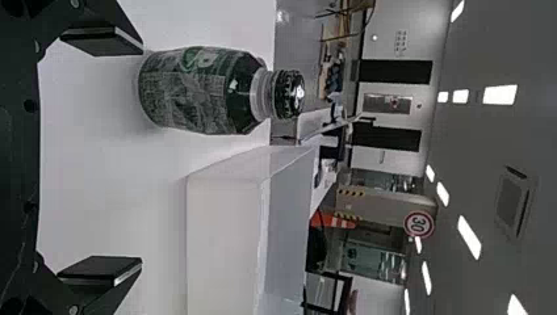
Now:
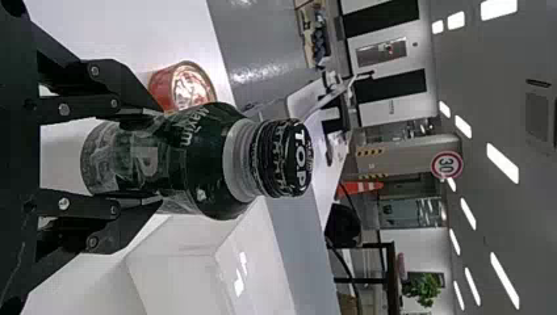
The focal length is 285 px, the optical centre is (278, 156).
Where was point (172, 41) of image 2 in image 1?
[249, 40]
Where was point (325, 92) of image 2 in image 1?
[330, 121]
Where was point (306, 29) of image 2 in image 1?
[326, 61]
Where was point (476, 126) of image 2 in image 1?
[454, 196]
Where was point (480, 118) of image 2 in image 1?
[459, 190]
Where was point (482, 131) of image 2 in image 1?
[458, 202]
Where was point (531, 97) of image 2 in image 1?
[506, 183]
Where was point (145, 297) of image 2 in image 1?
[191, 207]
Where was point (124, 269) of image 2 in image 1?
[184, 183]
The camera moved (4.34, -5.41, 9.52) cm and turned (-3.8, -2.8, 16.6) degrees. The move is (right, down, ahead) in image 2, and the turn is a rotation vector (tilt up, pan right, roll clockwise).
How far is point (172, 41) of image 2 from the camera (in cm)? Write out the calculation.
In image 1: (249, 40)
Lens distortion: small
With the camera's turn undone = (249, 40) rotated by (3.8, 2.8, -16.6) degrees = (227, 30)
Parallax in x = 227 − 172 = 55 px
Pixels from centre = 227 − 278 = -51 px
Depth = (focal length × move right − pixels from centre × move ahead) / parallax = (285 × 4.34 − (-51) × 9.52) / 55 = (1236.9 − (-485.52)) / 55 = 1722.42 / 55 = 31.3 cm
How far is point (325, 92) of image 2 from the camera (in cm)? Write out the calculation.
In image 1: (330, 121)
Lens distortion: small
With the camera's turn undone = (330, 121) rotated by (3.8, 2.8, -16.6) degrees = (330, 86)
Parallax in y = 86 − 92 = -6 px, too small to triangulate
Depth ≈ 157.7 cm
